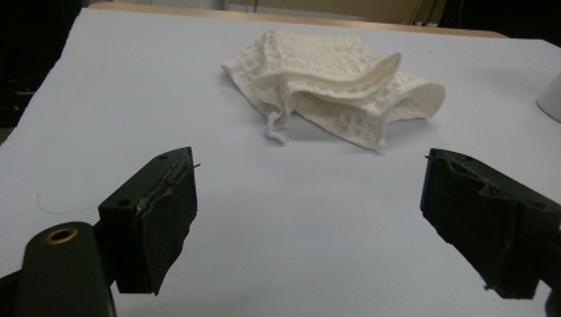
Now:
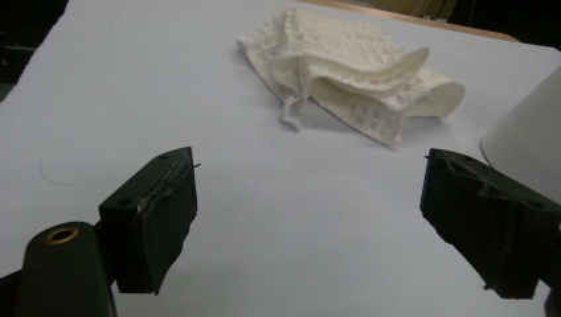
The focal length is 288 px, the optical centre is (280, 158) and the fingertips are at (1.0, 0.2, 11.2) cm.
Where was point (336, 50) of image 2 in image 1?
[313, 65]
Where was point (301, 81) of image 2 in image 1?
[281, 97]
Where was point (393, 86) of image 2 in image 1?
[371, 93]
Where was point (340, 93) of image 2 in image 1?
[323, 105]
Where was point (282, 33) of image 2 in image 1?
[262, 54]
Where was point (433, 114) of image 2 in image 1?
[418, 115]
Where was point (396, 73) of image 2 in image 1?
[373, 80]
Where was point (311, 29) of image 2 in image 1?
[289, 48]
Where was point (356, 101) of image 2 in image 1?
[339, 110]
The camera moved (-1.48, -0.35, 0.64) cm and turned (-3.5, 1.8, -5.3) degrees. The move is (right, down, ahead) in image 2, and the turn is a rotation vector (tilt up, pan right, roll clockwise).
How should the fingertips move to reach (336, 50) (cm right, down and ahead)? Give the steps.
In image 1: (313, 65)
Lens distortion: small
Corrected for the turn = (313, 65) rotated by (3.5, -1.8, 5.3) degrees = (314, 49)
Parallax in x = 314 − 336 = -22 px
Pixels from centre = 314 − 280 = 34 px
Depth = (focal length × move right − pixels from centre × move ahead) ÷ parallax = (288 × (-1.48) − 34 × 0.64) ÷ (-22) = (-426.24 − 21.76) ÷ (-22) = -448 ÷ (-22) = 20.4 cm
Right of the camera = (x − centre x) × depth ÷ focal length = (336 − 280) × 20.4 ÷ 288 = 4.0 cm
Down from the camera = (y − centre y) × depth ÷ focal length = (50 − 158) × 20.4 ÷ 288 = -7.6 cm
From the fingertips = (right, down, depth) − fingertips = (4.0, -7.6, 20.4) − (1.0, 0.2, 11.2) = (3.0, -7.8, 9.2) cm
Would closing now pinch that exact spot? no
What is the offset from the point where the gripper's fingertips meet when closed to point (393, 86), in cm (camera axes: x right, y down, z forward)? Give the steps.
In image 1: (371, 93)
Lens distortion: small
Corrected for the turn = (371, 93) rotated by (3.5, -1.8, 5.3) degrees = (369, 83)
Parallax in x = 369 − 393 = -24 px
Pixels from centre = 369 − 280 = 89 px
Depth = (focal length × move right − pixels from centre × move ahead) ÷ parallax = (288 × (-1.48) − 89 × 0.64) ÷ (-24) = (-426.24 − 56.96) ÷ (-24) = -483.2 ÷ (-24) = 20.1 cm
Right of the camera = (x − centre x) × depth ÷ focal length = (393 − 280) × 20.1 ÷ 288 = 7.9 cm
Down from the camera = (y − centre y) × depth ÷ focal length = (86 − 158) × 20.1 ÷ 288 = -5.0 cm
From the fingertips = (right, down, depth) − fingertips = (7.9, -5.0, 20.1) − (1.0, 0.2, 11.2) = (6.9, -5.2, 8.9) cm
Would closing now pinch that exact spot? no
